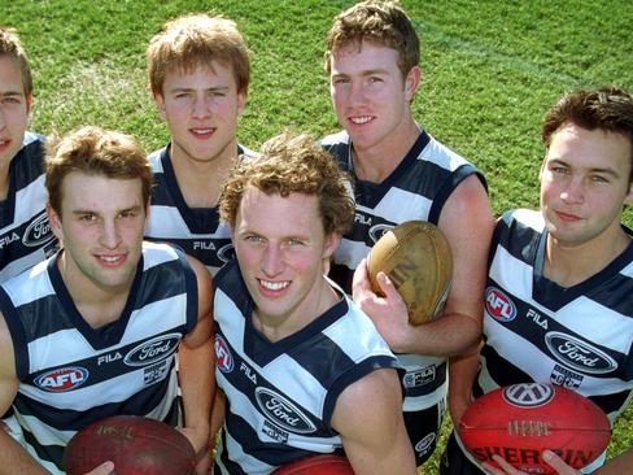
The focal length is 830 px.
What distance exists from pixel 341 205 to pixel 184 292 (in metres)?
0.73

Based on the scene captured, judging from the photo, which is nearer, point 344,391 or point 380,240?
point 344,391

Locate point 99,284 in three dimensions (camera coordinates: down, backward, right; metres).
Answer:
(0.17, -3.01, -0.79)

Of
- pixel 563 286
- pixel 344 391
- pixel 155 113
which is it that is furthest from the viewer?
pixel 155 113

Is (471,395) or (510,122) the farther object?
(510,122)

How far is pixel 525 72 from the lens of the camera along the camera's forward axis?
7529 millimetres

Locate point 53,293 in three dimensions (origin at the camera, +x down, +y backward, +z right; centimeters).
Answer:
(21, -302, -97)

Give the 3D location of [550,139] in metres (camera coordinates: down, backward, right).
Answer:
(-0.39, -3.33, 0.92)

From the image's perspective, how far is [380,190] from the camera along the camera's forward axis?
359 centimetres

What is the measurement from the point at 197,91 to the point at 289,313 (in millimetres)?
1222

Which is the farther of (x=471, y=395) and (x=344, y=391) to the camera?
(x=471, y=395)

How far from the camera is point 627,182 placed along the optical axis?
3165mm

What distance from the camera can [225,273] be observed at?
10.7 ft

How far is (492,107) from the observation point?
712 centimetres

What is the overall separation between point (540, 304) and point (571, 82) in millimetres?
4635

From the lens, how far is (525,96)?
722 centimetres

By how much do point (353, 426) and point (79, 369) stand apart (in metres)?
1.07

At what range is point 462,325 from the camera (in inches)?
134

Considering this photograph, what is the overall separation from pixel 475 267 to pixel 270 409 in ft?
3.50

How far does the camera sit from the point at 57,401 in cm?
312

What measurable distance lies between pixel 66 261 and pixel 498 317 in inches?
68.0

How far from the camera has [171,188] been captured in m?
3.72

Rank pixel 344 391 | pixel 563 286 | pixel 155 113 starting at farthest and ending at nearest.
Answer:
pixel 155 113 > pixel 563 286 > pixel 344 391
